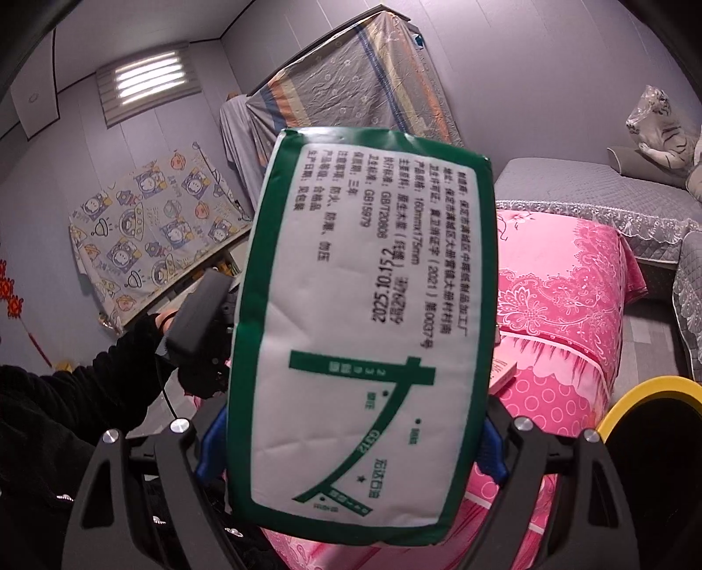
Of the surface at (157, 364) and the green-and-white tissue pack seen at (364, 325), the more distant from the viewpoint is the surface at (157, 364).
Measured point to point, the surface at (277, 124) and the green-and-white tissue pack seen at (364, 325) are 227.3 centimeters apart.
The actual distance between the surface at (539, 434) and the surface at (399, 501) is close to 5.5 centimeters.
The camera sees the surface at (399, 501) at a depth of 7.6 centimeters.
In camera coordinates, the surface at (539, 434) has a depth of 6.4 centimeters.
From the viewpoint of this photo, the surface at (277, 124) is 177.6 centimeters away.
